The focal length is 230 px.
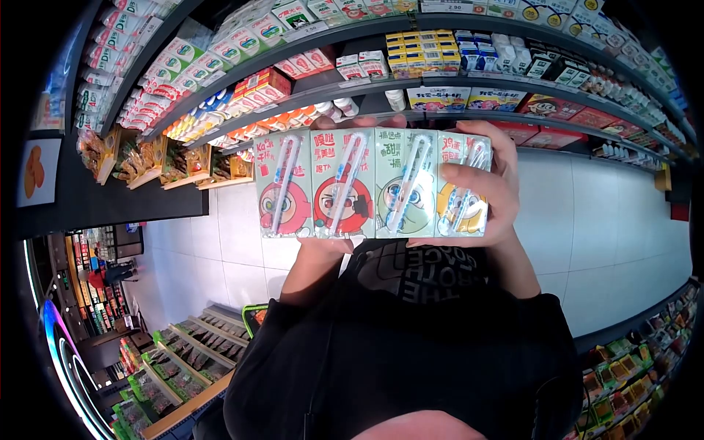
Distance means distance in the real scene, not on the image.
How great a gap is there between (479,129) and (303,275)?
0.293m

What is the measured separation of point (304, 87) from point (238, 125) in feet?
1.253

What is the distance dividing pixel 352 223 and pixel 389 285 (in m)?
0.110

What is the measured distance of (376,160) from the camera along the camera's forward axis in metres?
0.168

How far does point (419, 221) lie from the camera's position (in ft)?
0.579

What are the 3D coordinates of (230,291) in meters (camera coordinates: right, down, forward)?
(-1.225, 0.622, 1.761)

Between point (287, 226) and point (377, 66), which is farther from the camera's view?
point (377, 66)

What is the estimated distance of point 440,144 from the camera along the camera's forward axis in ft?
0.536

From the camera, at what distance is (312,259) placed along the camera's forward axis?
312mm

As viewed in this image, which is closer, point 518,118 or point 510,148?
point 510,148

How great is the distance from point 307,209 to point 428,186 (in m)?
0.097

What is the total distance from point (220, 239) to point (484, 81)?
2.117m

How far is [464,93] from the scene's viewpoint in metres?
0.619

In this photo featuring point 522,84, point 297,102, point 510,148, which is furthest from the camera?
point 297,102

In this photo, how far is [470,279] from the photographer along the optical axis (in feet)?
0.883

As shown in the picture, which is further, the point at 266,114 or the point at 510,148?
the point at 266,114

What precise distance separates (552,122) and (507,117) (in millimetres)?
240

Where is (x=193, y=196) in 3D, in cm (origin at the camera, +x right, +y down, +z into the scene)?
(-156.5, -25.5, 165.4)

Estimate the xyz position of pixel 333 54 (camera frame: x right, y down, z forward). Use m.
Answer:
(-0.098, -0.573, 0.600)

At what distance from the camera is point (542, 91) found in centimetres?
47.0

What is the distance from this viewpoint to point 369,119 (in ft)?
0.545

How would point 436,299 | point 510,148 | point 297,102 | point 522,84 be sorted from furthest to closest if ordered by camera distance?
point 297,102, point 522,84, point 436,299, point 510,148

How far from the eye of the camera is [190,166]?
3.542 ft
